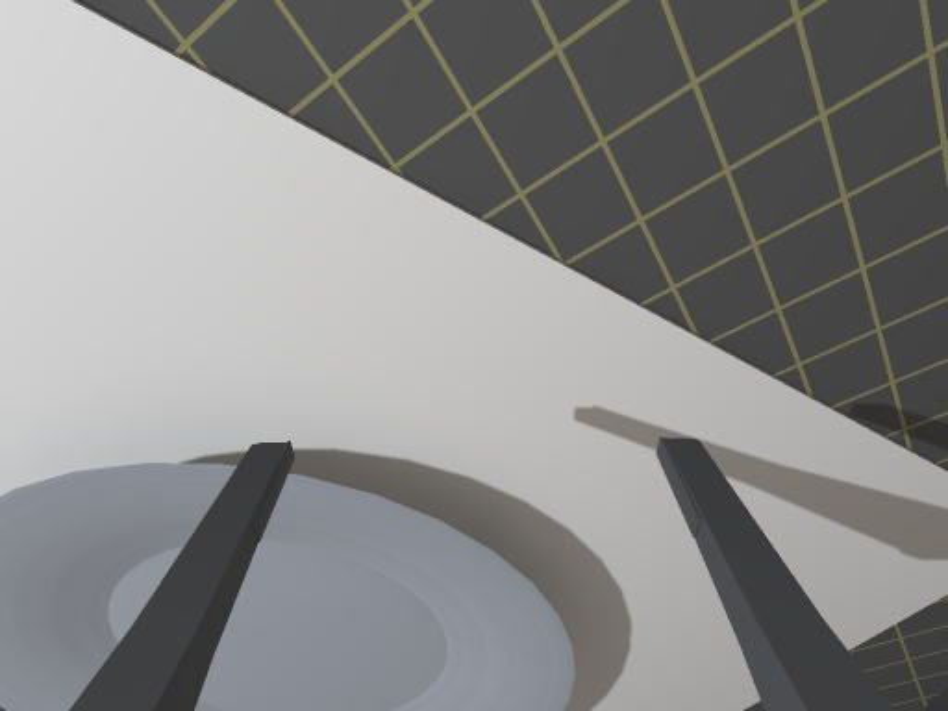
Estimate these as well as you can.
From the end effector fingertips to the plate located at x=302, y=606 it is 158 millimeters.
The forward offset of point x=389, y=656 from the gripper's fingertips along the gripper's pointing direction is 44 millimeters.
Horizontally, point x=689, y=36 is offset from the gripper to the right.
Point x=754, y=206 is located 95 millimeters from the end effector's fingertips.
